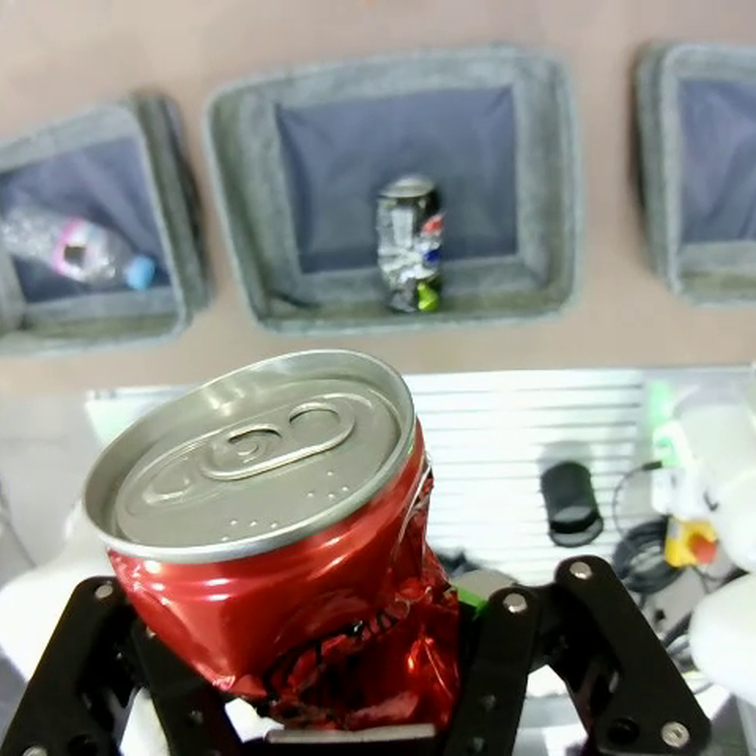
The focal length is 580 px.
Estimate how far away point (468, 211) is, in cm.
49.1
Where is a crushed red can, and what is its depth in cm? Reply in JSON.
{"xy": [260, 511], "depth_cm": 9.2}
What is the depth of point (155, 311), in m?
0.58
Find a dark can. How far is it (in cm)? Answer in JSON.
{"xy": [410, 213], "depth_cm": 45.1}
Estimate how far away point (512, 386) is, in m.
0.74
